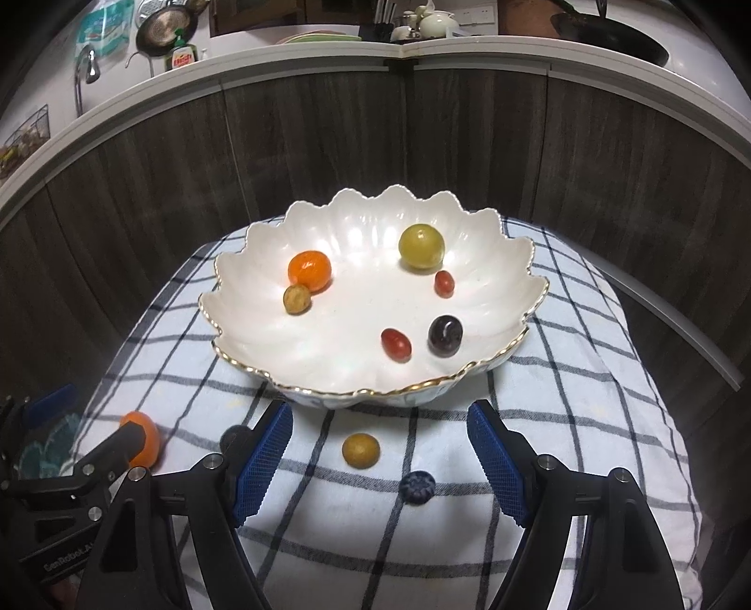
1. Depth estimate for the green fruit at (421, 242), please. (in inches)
10.8
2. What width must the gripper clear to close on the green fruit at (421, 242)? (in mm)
47
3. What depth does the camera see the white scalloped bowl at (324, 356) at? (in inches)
8.9
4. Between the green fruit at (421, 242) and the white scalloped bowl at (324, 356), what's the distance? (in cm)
14.4
